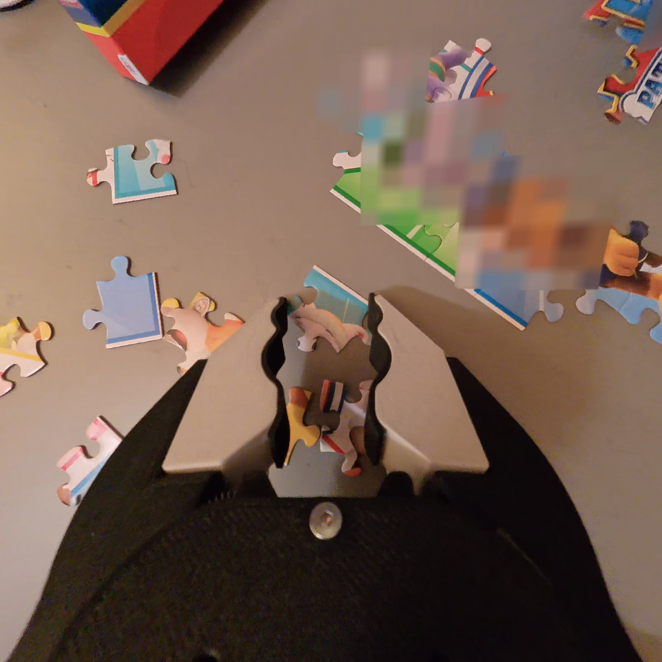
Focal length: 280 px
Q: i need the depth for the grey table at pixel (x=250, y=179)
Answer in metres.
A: 0.160 metres.
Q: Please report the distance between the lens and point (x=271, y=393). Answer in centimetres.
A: 8.1 centimetres.
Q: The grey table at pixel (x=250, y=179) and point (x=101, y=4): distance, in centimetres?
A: 8.9 centimetres.
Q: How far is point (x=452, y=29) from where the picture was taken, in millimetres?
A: 164 millimetres.
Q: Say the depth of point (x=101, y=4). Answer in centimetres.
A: 12.4 centimetres.
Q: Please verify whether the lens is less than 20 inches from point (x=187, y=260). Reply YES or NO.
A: YES.
